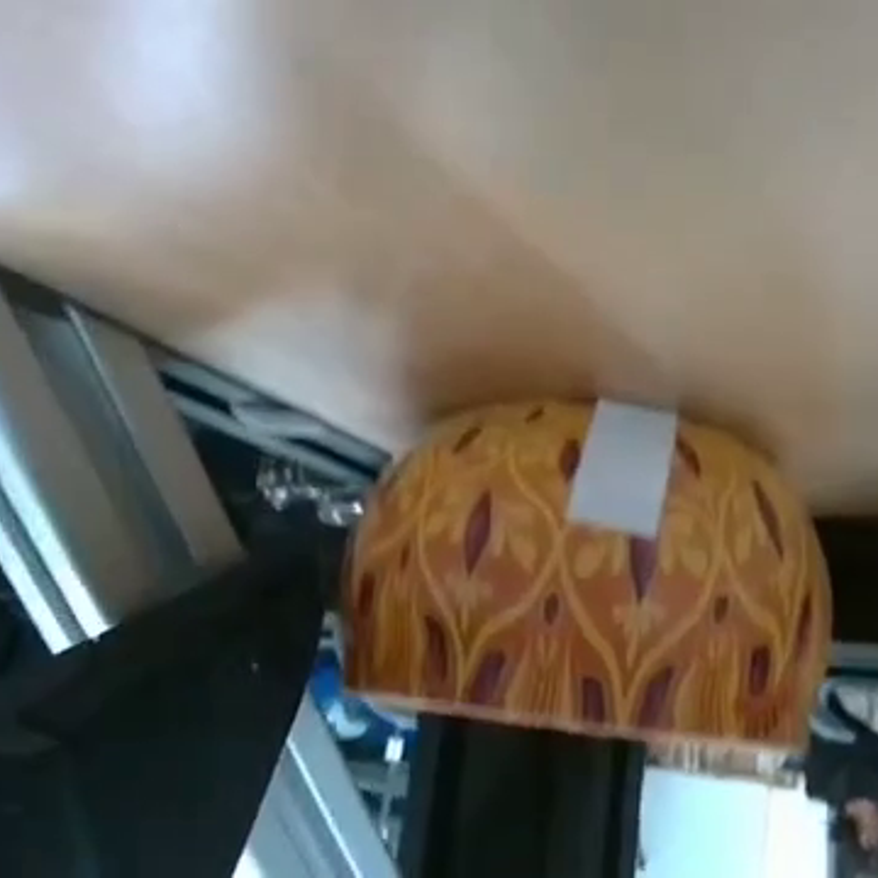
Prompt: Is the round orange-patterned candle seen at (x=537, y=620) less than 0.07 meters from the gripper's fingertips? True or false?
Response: True.

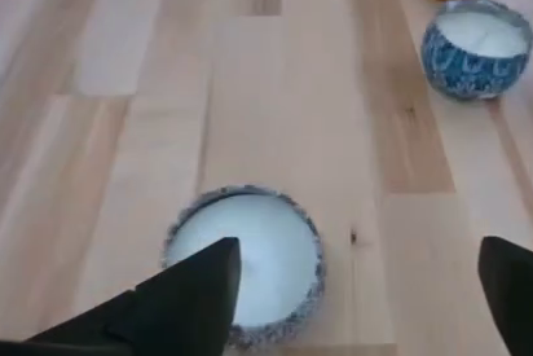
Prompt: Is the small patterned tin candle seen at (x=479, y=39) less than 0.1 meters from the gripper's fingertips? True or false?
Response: False.

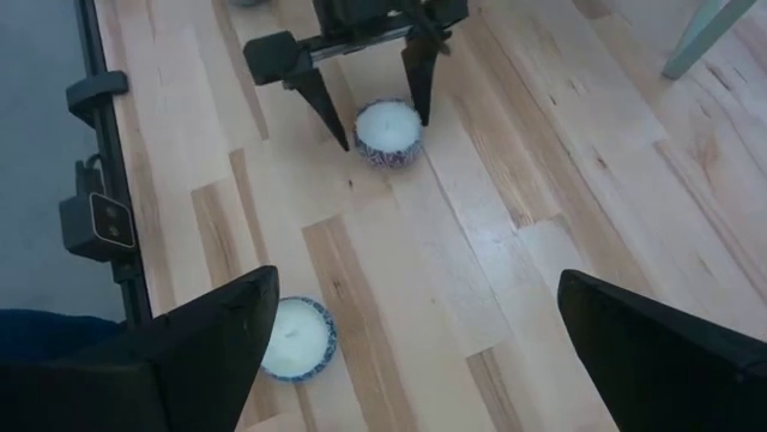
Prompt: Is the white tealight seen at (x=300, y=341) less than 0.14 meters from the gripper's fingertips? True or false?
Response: False.

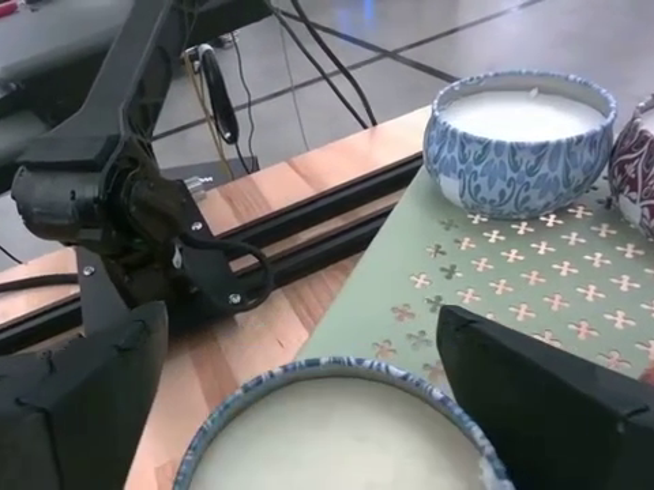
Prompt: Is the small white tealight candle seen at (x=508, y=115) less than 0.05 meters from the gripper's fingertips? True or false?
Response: False.

